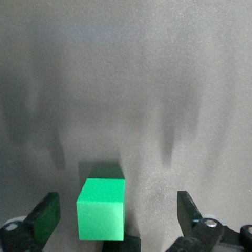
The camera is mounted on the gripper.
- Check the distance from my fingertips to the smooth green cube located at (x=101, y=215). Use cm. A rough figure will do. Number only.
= 2
